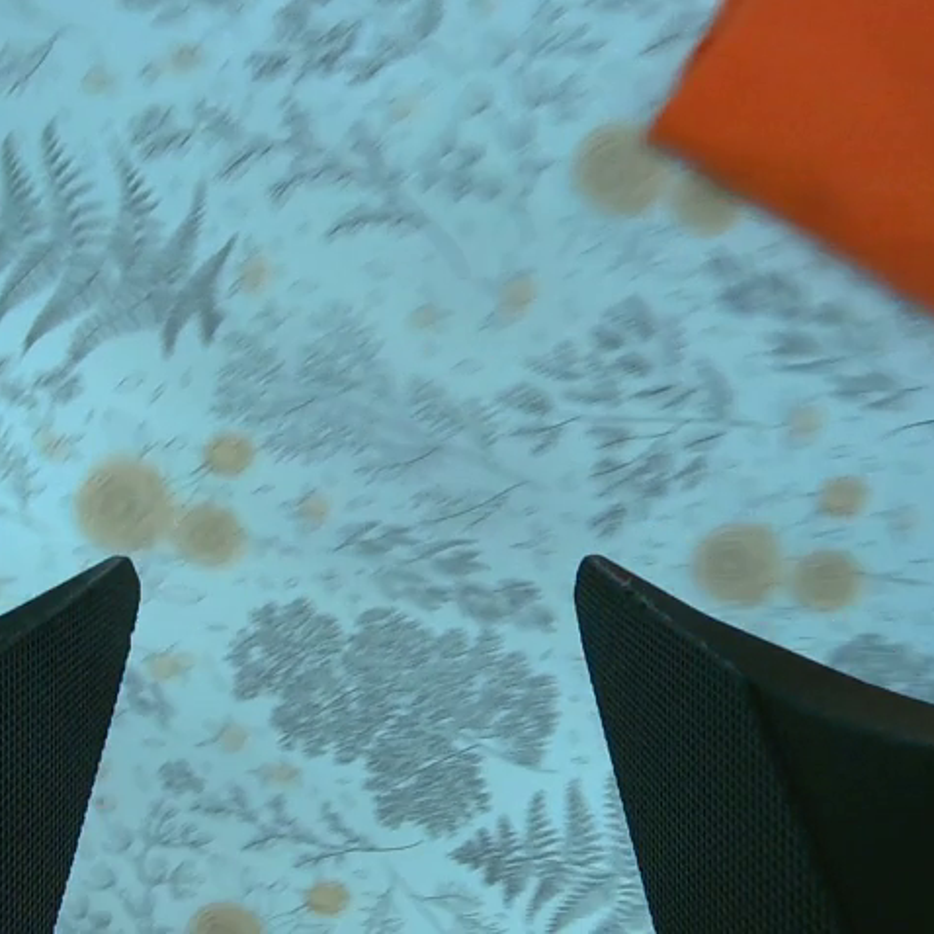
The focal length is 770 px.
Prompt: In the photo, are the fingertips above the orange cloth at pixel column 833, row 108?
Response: no

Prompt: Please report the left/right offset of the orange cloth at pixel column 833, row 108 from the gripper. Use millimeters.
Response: right by 188 mm

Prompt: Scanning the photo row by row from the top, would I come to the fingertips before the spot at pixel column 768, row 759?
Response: yes

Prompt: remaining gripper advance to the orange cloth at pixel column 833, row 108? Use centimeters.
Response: approx. 22.5 cm

